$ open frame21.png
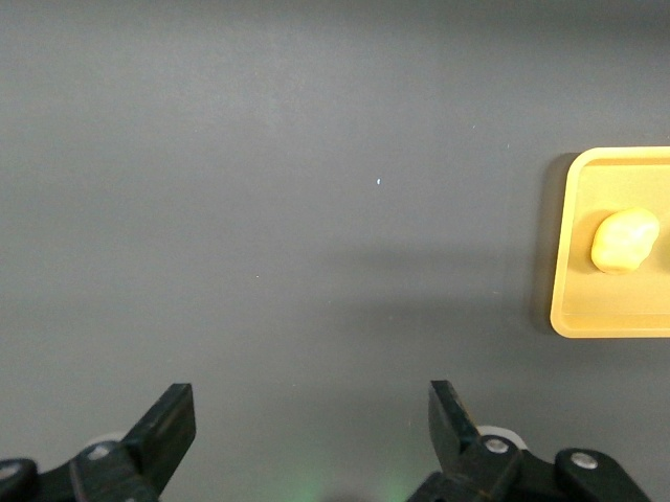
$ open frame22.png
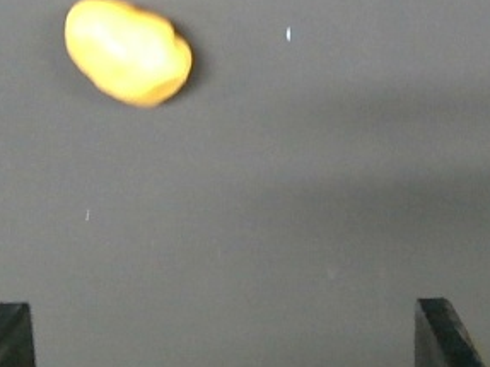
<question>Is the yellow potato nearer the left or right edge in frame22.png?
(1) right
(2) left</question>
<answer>2</answer>
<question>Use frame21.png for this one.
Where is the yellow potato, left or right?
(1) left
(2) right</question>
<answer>2</answer>
